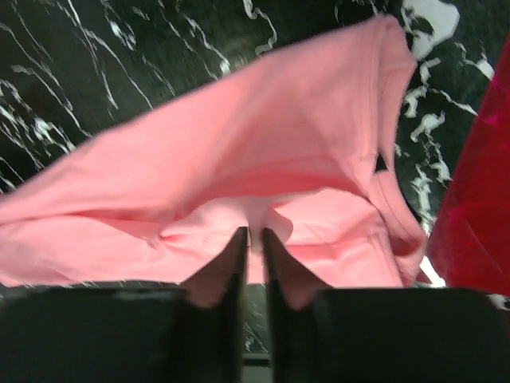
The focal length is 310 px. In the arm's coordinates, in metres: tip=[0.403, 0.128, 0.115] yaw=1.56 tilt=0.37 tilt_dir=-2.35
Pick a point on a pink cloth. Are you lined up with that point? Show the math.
Pink cloth: at (272, 147)
Where the gripper would land: (291, 146)
Error right in the image ~ -0.014 m
Error up in the image ~ -0.004 m
Image right, in the arm's axes = (cos(yaw), sin(yaw)) = (cos(1.56), sin(1.56)) = (0.011, 1.000)
Image up, in the arm's axes = (-sin(yaw), cos(yaw)) = (-1.000, 0.011)
Move = error right * image right + error up * image up = -0.014 * (0.011, 1.000) + (-0.004) * (-1.000, 0.011) = (0.004, -0.014) m
New position = tip + move = (0.403, 0.128) + (0.004, -0.014) = (0.407, 0.114) m
Length of the move = sqrt(0.004**2 + (-0.014)**2) = 0.015 m
Lined up (within 0.02 m)? 0.015 < 0.02, so yes
